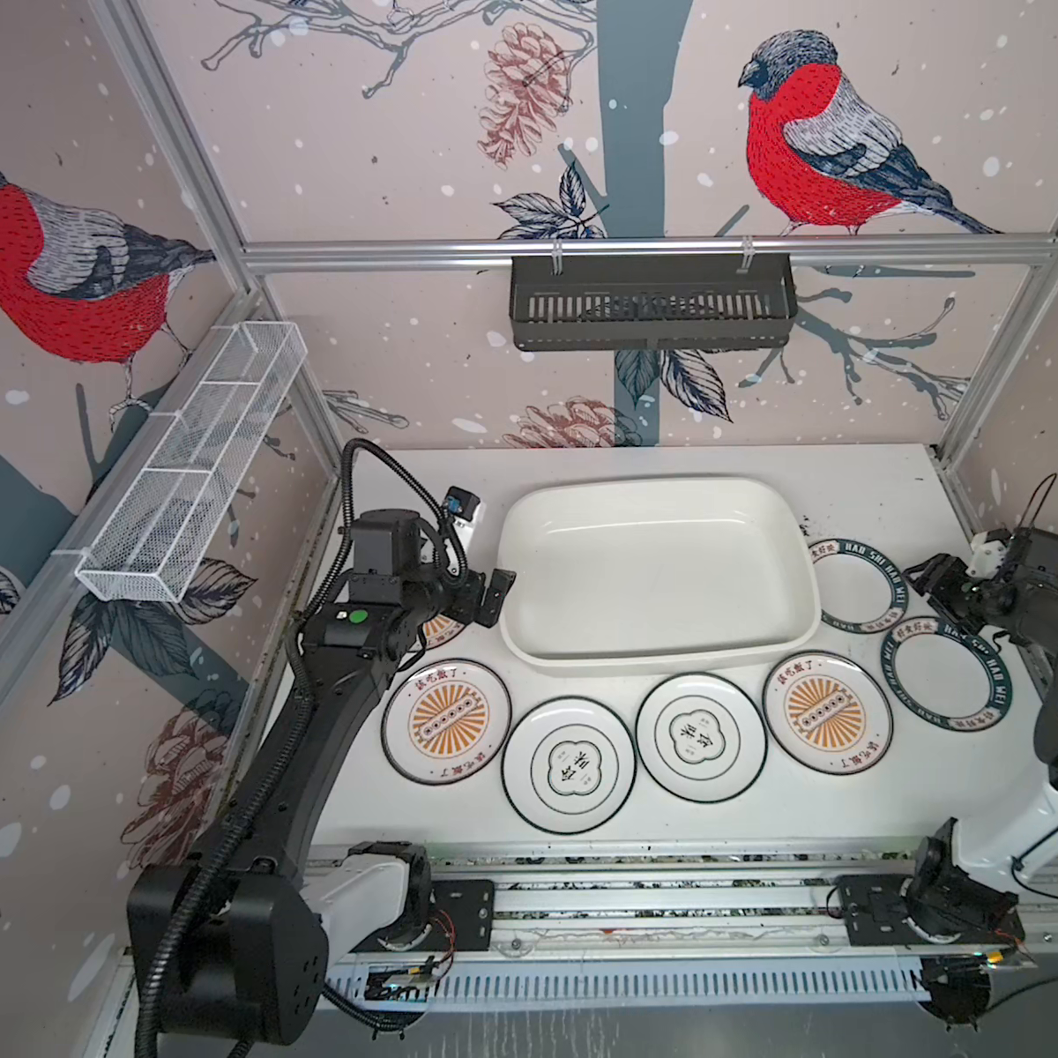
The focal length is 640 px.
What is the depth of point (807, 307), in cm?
104.5
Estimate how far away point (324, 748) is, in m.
0.556
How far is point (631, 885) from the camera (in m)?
0.783
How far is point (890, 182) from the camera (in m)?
0.899
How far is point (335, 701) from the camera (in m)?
0.504
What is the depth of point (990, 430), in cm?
117.9
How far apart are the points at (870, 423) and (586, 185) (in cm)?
67.8
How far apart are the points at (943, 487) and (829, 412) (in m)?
0.251
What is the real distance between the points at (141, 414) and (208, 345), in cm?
15.3
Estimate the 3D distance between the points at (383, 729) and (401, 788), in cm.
8.5
